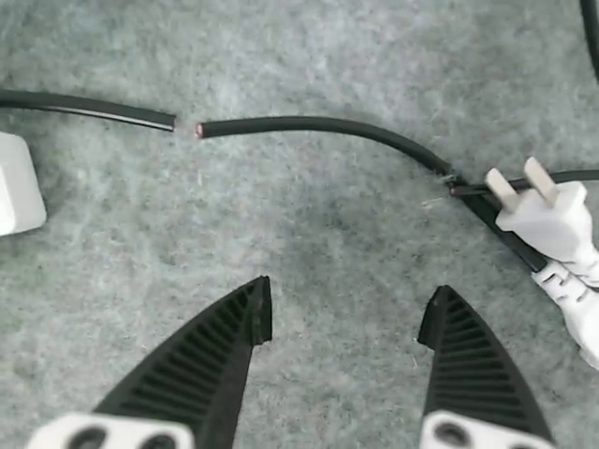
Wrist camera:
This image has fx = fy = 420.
How far does the two-prong plug at x=538, y=207 lie from the point of view of this shot in m? Answer in JSON. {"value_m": 0.128}
Estimate the true distance between the surface at x=453, y=375 and the surface at x=583, y=169. Report lengths in m. Answer in JSON. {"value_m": 0.096}
Please estimate how far the surface at x=460, y=395 lies from the two-prong plug at x=538, y=207. Report lengths in m. Answer in JSON. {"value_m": 0.070}
Compute the depth of the surface at x=279, y=55 in camera coordinates. Report lengths in m. Answer in JSON. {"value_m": 0.136}
